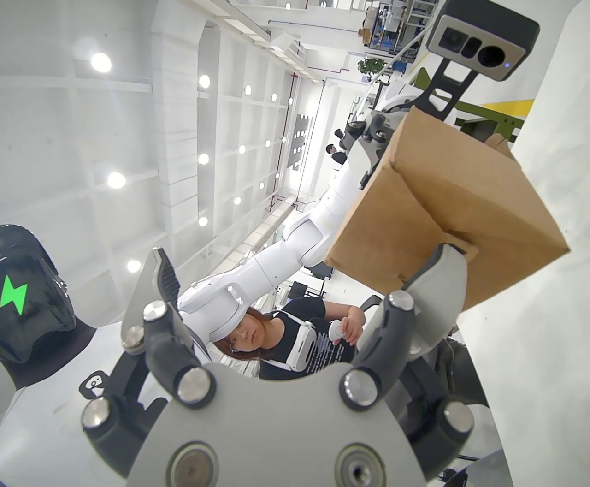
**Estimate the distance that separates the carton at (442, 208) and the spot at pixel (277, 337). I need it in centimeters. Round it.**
About 85 centimeters.

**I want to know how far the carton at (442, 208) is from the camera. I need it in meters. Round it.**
About 0.09 meters.

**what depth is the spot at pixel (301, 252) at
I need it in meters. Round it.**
About 0.49 meters.

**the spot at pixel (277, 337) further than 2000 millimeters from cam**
No.

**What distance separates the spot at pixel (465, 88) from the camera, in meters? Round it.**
About 0.18 meters.

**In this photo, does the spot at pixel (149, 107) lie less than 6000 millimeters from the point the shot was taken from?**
Yes.

